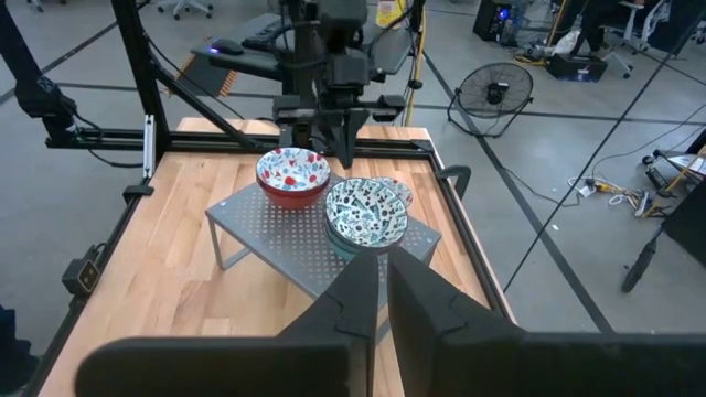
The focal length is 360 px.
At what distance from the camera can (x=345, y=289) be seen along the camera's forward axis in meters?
0.075

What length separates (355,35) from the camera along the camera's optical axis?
464mm

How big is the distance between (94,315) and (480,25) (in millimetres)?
5371

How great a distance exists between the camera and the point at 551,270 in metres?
1.858

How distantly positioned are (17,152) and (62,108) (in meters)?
1.756

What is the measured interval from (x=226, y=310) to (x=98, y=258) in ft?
0.871

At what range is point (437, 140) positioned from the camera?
8.982 ft

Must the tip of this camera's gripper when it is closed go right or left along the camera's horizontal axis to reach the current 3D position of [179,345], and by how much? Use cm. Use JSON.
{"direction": "left", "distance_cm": 2.7}

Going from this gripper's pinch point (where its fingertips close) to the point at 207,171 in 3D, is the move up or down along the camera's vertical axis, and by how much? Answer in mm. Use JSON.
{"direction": "up", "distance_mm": 90}

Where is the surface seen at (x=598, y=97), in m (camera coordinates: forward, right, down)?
(3.740, 2.627, -1.090)

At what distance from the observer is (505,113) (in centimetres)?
280.7

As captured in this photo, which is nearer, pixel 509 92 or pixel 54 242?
pixel 54 242

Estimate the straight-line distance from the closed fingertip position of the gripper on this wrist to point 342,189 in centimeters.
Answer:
41.7

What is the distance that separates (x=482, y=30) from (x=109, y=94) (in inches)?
173.12

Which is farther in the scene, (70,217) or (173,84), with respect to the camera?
(70,217)

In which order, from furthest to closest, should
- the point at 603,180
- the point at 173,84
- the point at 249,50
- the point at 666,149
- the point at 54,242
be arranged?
the point at 666,149, the point at 603,180, the point at 54,242, the point at 249,50, the point at 173,84

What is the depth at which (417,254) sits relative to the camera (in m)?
0.559

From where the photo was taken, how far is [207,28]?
151.21 inches

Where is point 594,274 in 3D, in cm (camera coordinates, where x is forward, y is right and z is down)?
(186.8, 128.8, 38.7)

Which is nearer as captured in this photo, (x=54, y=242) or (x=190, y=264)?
(x=190, y=264)

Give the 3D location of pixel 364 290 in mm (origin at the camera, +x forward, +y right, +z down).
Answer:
(75, 3, 19)

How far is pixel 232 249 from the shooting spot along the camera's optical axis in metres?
0.705

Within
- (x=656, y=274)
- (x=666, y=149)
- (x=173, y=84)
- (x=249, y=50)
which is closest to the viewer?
(x=173, y=84)

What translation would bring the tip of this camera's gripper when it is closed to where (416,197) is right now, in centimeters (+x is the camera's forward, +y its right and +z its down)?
(78.4, 15.5, -2.5)

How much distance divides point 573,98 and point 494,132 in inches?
55.72

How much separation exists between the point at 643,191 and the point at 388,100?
2785mm

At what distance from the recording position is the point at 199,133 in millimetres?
965
